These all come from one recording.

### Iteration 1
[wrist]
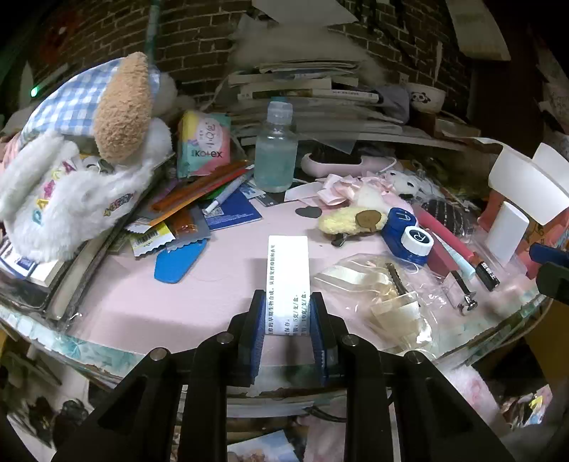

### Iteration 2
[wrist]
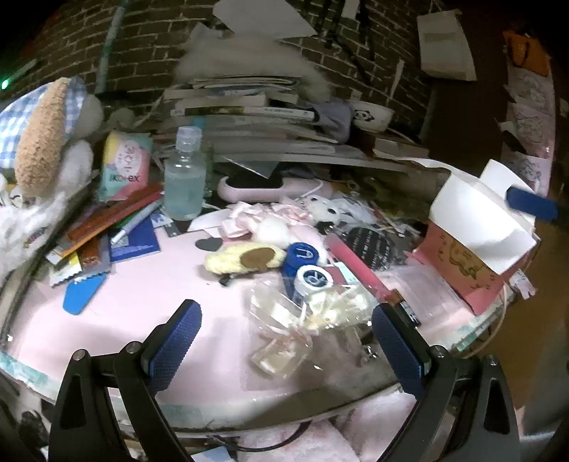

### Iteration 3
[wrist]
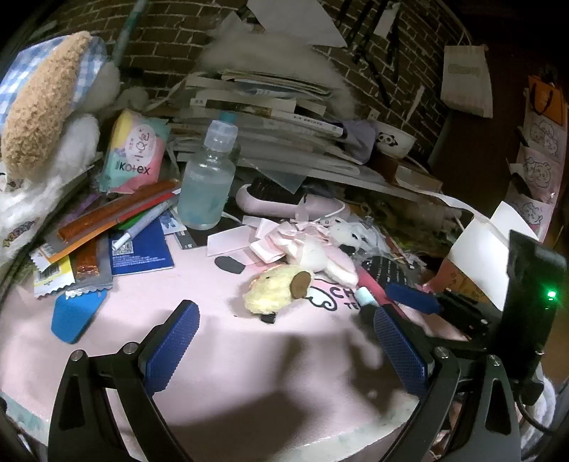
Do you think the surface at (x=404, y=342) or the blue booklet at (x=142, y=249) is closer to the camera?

The surface at (x=404, y=342).

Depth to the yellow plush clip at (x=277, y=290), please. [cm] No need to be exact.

About 15 centimetres.

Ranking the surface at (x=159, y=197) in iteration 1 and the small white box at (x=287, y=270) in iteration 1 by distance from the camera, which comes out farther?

The surface at (x=159, y=197) in iteration 1.

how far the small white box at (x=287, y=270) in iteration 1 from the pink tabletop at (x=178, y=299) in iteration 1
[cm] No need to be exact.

About 7 centimetres.

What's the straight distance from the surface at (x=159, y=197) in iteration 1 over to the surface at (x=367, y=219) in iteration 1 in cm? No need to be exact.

About 21 centimetres.

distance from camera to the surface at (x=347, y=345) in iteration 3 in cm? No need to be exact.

About 16 centimetres.

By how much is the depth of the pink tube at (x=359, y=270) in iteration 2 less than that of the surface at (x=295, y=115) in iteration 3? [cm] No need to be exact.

10 centimetres.

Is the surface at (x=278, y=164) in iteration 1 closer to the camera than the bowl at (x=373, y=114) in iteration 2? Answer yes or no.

Yes.

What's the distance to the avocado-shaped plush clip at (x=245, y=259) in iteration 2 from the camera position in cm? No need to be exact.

About 17 centimetres.

